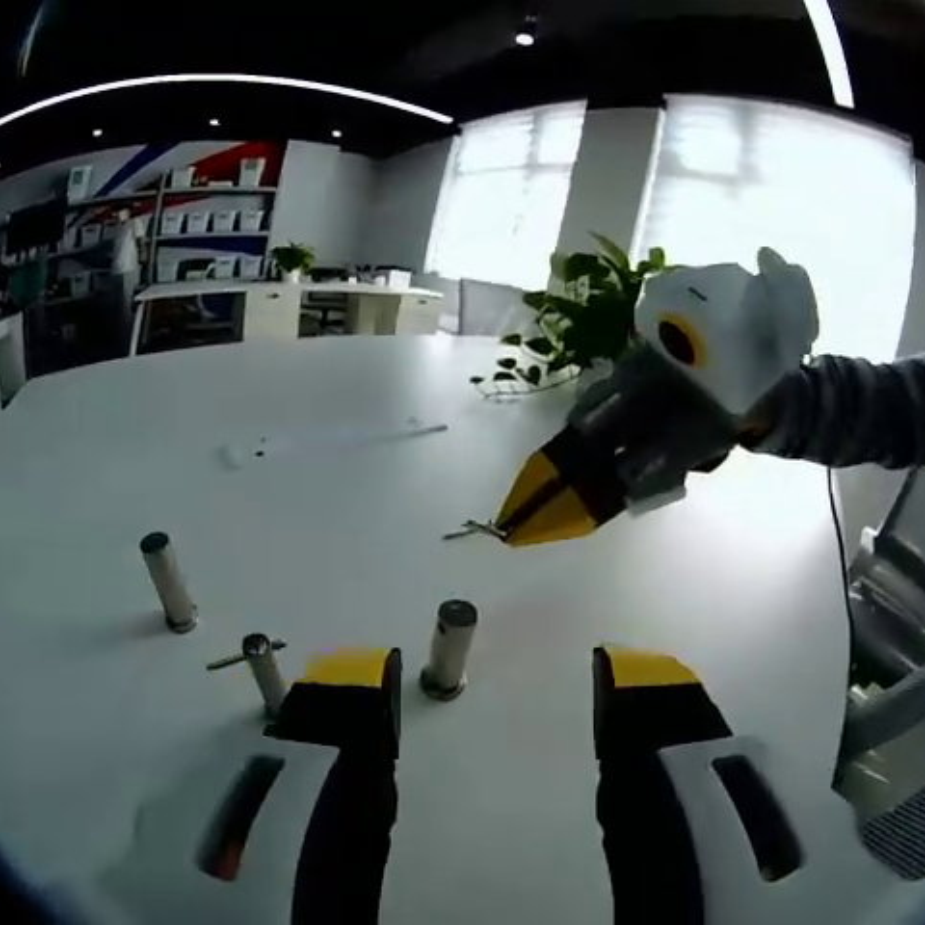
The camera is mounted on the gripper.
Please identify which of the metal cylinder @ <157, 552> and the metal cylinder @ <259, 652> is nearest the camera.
metal cylinder @ <259, 652>
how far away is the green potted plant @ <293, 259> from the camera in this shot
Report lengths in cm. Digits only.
263.9
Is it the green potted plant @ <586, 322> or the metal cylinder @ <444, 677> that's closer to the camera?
metal cylinder
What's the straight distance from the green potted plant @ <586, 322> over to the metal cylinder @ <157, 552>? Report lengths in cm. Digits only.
75.7
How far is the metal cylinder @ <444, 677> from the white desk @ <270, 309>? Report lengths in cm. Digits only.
289.8
